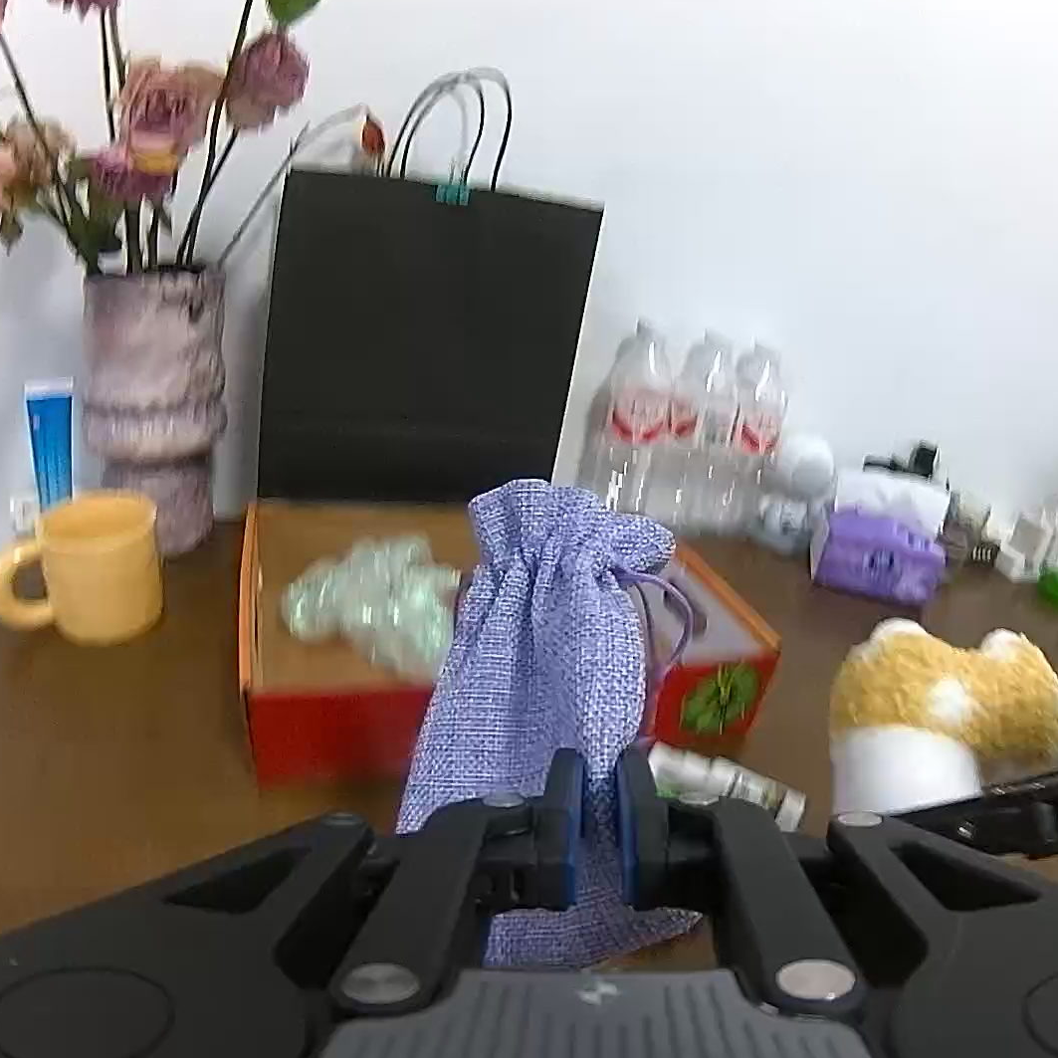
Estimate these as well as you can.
If each half of the frame held a separate inventory, which half's inventory, left or right, would be missing the blue tube?
right

Flicking between left and right images of a stereo camera here, which would appear to jump more: the purple tissue pack or the blue tube?
the blue tube

In standard image pixel coordinates, would the check x(the purple tissue pack) < x(the blue tube) pass?
no

If a point cloud filter discards everything nearer than a cutoff distance, which of the purple tissue pack or the blue tube could survive while the other is cut?
the purple tissue pack

